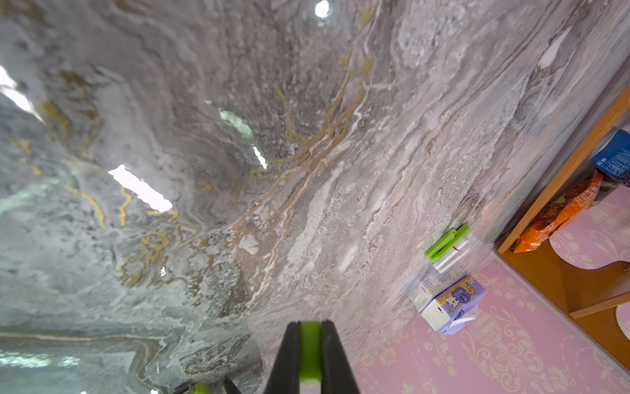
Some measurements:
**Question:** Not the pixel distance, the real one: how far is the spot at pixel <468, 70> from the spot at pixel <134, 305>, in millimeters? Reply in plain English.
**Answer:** The vector from the spot at pixel <468, 70> to the spot at pixel <134, 305> has a length of 185 mm.

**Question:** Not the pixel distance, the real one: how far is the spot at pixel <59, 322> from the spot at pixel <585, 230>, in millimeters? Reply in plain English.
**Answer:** The vector from the spot at pixel <59, 322> to the spot at pixel <585, 230> has a length of 831 mm.

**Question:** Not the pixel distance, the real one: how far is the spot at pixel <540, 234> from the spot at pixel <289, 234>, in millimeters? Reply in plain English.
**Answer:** The vector from the spot at pixel <540, 234> to the spot at pixel <289, 234> has a length of 484 mm.

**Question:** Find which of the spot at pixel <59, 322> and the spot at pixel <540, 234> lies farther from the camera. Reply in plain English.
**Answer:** Depth comparison of the spot at pixel <59, 322> and the spot at pixel <540, 234>: the farther is the spot at pixel <540, 234>.

